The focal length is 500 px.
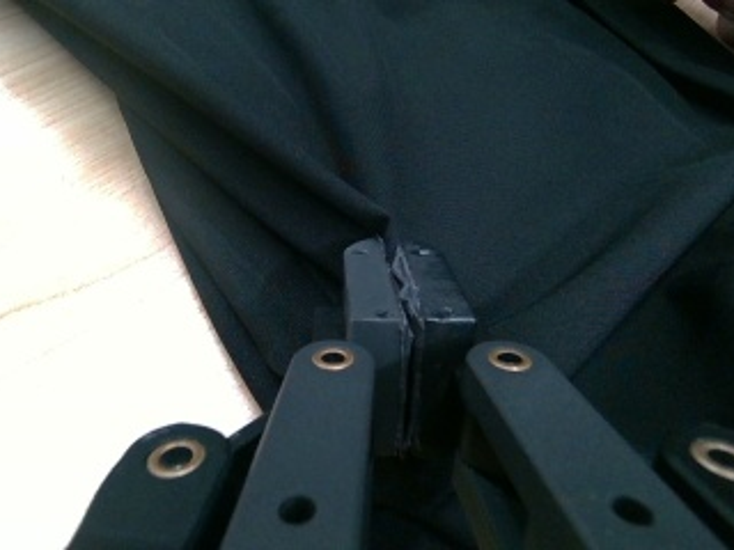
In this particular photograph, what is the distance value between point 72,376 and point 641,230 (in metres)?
0.182

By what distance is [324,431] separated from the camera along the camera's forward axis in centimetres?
6.1

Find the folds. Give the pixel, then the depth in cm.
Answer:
(313,182), 14.1 cm

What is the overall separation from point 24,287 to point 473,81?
168mm

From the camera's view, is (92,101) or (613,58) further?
(613,58)

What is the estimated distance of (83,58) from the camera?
155mm

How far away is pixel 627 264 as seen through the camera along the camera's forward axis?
165 millimetres

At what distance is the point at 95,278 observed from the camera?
0.135 m

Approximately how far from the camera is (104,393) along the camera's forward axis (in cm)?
12.4

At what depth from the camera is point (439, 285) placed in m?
0.094

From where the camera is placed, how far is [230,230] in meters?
0.141

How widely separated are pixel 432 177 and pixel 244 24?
87mm

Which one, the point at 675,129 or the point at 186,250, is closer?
the point at 186,250

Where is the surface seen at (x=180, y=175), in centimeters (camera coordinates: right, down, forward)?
(-5.6, -3.0, 14.7)

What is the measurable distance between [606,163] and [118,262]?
0.174 m

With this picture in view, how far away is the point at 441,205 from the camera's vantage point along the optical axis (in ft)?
0.548

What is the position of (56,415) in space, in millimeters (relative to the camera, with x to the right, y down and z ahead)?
(-77, 35, 119)
